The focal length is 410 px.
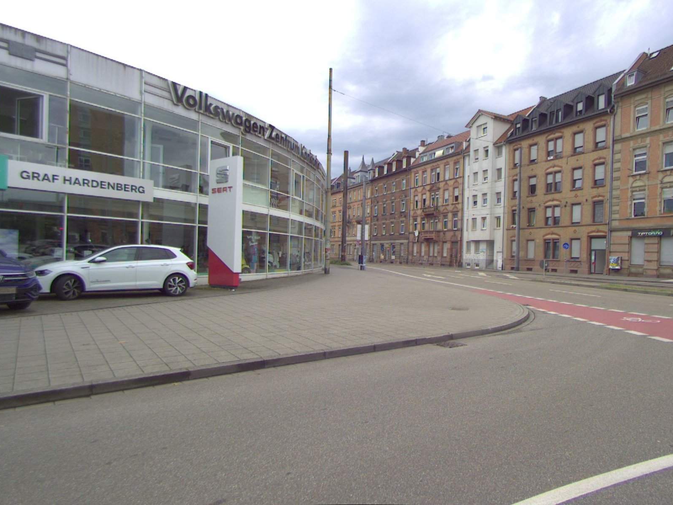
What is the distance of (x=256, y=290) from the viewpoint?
13936 mm

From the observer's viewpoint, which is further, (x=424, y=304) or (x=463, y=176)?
(x=463, y=176)

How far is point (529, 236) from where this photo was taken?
1712 inches

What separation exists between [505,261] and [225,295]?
4079 centimetres

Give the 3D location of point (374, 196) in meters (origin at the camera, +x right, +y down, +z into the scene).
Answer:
(6.98, -9.75, 75.23)

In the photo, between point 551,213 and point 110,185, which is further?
point 551,213

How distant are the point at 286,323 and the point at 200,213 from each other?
11.9 m

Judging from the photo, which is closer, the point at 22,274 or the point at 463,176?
the point at 22,274

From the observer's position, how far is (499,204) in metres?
47.5

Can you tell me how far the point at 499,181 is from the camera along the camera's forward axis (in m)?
47.4

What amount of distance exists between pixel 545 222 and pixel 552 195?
107 inches

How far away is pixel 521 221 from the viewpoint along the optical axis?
44374mm

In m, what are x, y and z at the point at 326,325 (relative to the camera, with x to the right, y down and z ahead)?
(-0.19, 1.36, 8.12)

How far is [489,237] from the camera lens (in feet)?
164

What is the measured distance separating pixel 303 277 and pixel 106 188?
29.3 feet

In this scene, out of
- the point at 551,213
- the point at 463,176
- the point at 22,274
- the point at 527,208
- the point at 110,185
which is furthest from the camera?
the point at 463,176

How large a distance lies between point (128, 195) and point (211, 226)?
286cm

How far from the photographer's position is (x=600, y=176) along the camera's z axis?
3611cm

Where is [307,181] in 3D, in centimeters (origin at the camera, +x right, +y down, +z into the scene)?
(-193, -461, 2838)

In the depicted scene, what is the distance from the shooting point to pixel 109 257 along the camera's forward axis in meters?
11.6

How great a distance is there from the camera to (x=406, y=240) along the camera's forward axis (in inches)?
2576

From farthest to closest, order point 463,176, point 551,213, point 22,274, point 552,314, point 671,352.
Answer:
1. point 463,176
2. point 551,213
3. point 552,314
4. point 22,274
5. point 671,352

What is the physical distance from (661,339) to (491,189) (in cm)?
4373
